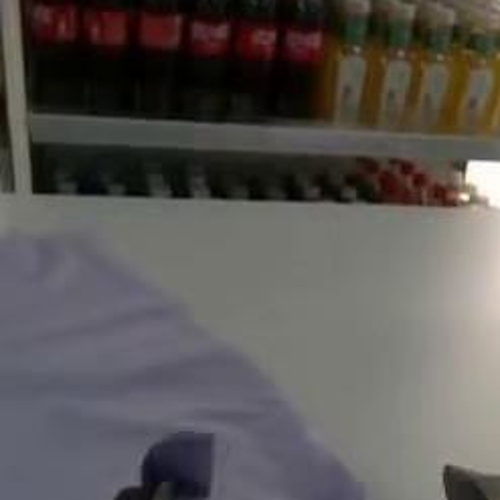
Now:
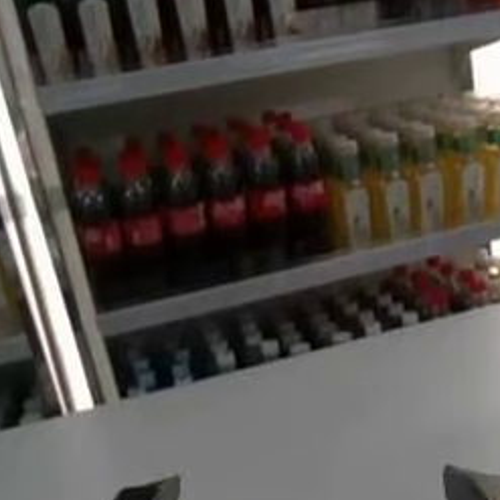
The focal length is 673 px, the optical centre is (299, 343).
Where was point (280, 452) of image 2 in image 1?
[230, 295]
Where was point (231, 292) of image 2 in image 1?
[189, 132]
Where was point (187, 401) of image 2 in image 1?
[122, 214]
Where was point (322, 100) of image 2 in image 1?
out of view
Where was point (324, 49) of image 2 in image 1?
out of view
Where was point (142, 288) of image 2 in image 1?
[88, 97]
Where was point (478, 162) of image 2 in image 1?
[489, 70]
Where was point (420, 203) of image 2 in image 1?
[417, 94]
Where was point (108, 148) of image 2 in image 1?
out of view
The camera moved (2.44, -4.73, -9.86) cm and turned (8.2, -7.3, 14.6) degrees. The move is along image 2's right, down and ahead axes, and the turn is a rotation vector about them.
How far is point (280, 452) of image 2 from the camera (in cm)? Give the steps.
In image 1: (230, 295)
Lens distortion: small
With the camera's turn undone = (230, 295) rotated by (-8.2, 7.3, -14.6) degrees = (318, 399)
Disparity in y = 399 − 452 = -53 px
Pixels from centre = 399 − 343 = 56 px
Depth = (focal length × move down − pixels from centre × move ahead) / disparity = (673 × (-4.73) − 56 × (-9.86)) / (-53) = (-3183.29 − (-552.16)) / (-53) = -2631.13 / (-53) = 49.6 cm
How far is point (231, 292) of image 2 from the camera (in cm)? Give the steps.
In image 1: (189, 132)
Lens distortion: small
With the camera's turn undone = (189, 132) rotated by (-8.2, 7.3, -14.6) degrees = (242, 257)
Disparity in y = 257 − 292 = -35 px
Pixels from centre = 257 − 343 = -86 px
Depth = (focal length × move down − pixels from centre × move ahead) / disparity = (673 × (-4.73) − (-86) × (-9.86)) / (-35) = (-3183.29 − 847.96) / (-35) = -4031.25 / (-35) = 115.2 cm
